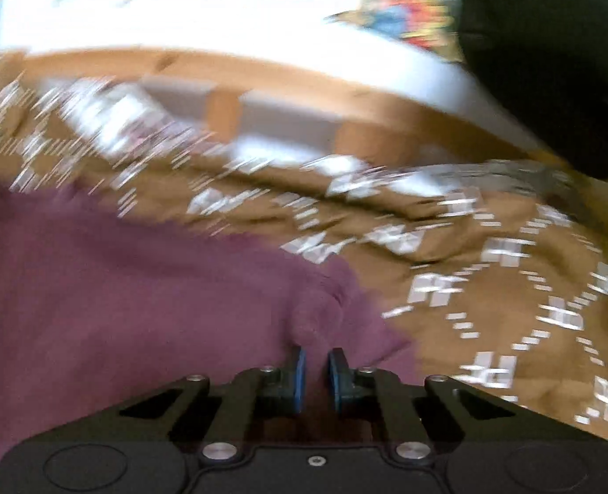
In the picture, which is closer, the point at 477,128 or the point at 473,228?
the point at 473,228

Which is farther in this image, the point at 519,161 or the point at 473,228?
the point at 519,161

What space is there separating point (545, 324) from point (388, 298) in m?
0.114

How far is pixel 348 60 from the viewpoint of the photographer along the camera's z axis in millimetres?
426

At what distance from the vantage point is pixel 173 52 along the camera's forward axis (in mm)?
377

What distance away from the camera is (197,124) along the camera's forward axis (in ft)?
1.400

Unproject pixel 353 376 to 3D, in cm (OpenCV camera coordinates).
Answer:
(1.6, 4.2, 9.9)

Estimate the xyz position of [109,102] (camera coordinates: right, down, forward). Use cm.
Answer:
(-28.2, -21.5, 38.3)

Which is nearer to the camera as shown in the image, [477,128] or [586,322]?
[586,322]

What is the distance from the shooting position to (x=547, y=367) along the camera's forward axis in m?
0.149

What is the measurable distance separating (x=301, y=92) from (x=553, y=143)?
30.6cm

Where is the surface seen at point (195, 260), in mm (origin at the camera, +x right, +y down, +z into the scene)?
(-73, 8, 213)

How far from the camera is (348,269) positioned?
222 mm

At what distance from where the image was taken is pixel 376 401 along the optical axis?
78 mm

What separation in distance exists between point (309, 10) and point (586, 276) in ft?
1.568

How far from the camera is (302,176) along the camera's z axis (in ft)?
0.894

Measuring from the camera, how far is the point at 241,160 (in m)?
0.292

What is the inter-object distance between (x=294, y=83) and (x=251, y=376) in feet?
1.301

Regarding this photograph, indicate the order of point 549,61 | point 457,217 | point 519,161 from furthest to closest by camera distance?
point 519,161 > point 457,217 > point 549,61

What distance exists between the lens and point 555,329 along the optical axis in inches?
6.49

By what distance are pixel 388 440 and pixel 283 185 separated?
237mm

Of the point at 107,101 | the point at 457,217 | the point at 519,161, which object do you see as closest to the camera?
the point at 457,217

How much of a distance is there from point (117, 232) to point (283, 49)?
361mm
